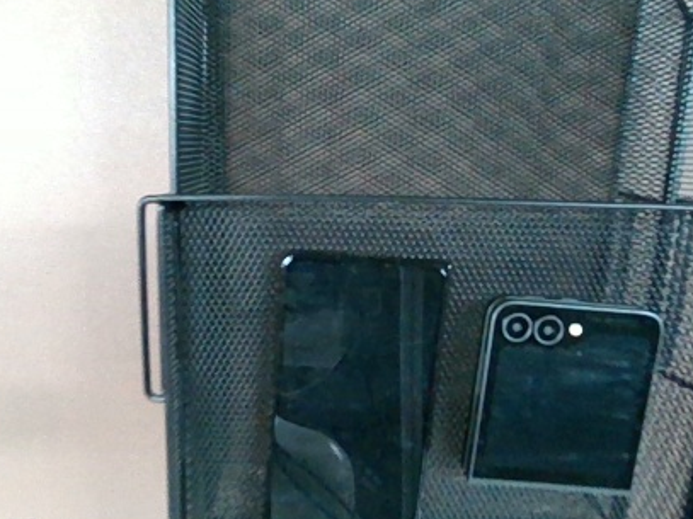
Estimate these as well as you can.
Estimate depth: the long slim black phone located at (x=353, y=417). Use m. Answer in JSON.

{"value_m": 0.285}

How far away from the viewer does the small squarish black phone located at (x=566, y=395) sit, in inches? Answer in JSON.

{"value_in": 11.4}

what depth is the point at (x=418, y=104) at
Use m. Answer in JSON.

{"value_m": 0.399}

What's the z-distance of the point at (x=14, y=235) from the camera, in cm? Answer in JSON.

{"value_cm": 39.5}

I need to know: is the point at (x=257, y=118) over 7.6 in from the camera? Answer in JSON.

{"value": true}

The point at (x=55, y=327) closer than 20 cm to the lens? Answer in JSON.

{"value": false}

